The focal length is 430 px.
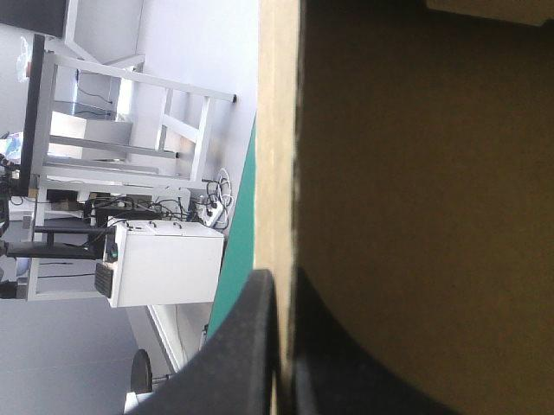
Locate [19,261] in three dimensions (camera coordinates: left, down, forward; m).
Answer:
(1.411, 0.419, 2.404)

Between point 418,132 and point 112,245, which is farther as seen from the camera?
point 112,245

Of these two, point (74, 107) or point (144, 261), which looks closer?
point (144, 261)

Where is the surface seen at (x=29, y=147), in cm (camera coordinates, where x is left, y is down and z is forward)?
(113.2, -18.2, 201.0)

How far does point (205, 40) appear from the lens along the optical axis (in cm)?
281.5

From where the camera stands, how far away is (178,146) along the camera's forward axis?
3.052 metres

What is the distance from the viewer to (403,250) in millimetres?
165

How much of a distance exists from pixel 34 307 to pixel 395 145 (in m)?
3.635

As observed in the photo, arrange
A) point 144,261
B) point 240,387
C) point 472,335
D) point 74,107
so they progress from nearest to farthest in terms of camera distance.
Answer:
point 240,387 → point 472,335 → point 144,261 → point 74,107

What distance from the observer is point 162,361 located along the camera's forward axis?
2924 mm

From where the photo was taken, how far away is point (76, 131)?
3.712 metres

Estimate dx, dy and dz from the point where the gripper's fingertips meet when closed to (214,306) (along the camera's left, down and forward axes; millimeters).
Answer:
(84, 136, 476)

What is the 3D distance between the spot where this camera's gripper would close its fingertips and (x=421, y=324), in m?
0.073

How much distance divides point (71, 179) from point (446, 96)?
2.422m

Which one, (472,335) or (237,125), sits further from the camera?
(237,125)

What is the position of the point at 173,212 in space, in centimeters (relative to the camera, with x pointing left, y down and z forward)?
(62.0, 16.1, 265.5)

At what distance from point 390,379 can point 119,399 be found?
3137 millimetres

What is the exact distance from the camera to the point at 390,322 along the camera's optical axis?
162 mm

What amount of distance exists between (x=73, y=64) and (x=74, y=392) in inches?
77.54

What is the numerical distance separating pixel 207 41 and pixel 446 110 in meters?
2.812

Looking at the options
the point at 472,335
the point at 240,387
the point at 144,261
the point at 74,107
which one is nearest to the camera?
the point at 240,387

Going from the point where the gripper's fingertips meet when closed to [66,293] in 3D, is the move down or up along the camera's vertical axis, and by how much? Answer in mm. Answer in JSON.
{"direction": "down", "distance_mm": 583}

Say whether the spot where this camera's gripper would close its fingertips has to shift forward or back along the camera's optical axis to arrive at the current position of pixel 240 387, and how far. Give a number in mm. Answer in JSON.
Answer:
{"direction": "back", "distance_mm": 55}

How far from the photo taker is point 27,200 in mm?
2343

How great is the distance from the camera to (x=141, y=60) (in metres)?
3.890

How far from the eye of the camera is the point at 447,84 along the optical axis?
0.171 meters

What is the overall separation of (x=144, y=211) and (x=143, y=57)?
1.980 m
